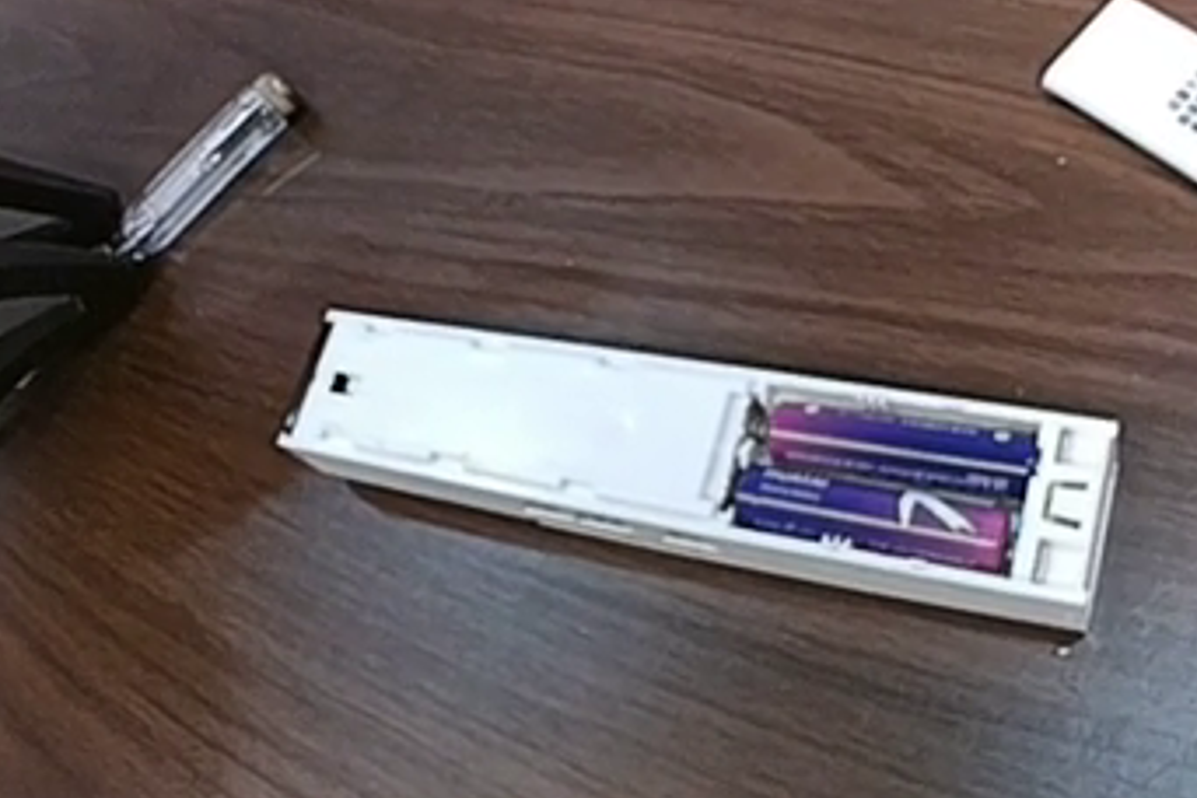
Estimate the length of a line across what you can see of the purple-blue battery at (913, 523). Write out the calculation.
True size ~ 4.3 cm
Opposite edges: (735, 491), (1011, 541)
Size in pixels = sqrt((1011 - 735)**2 + (541 - 491)**2) = 280 px
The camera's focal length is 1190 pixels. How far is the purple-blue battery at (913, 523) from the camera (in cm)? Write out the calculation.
Depth = focal length * true size / size in pixels = 1190 * 4.3 / 280 = 18.3 cm
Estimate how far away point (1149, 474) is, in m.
0.190
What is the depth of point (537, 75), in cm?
26.7
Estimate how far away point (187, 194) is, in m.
0.282
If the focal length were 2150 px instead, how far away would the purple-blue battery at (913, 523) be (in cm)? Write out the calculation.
Depth = focal length * true size / size in pixels = 2150 * 4.3 / 280 = 33.0 cm
